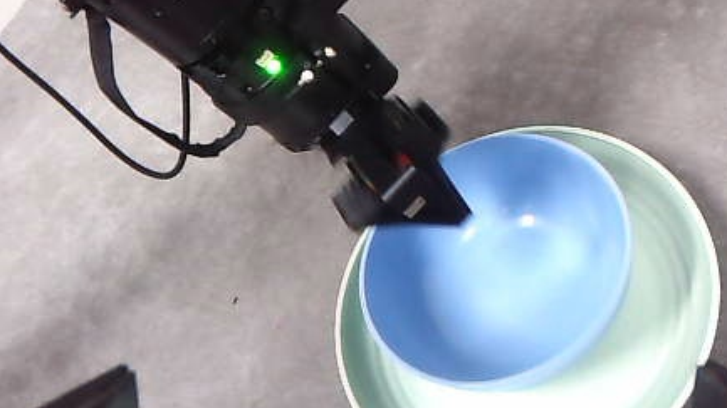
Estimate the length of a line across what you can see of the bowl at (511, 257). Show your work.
Real size ~ 13.3 cm
Opposite edges: (408, 365), (599, 165)
Size in pixels = sqrt((599 - 408)**2 + (365 - 165)**2) = 277 px
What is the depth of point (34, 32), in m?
0.762
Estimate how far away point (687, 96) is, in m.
0.424
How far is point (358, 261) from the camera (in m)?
0.427
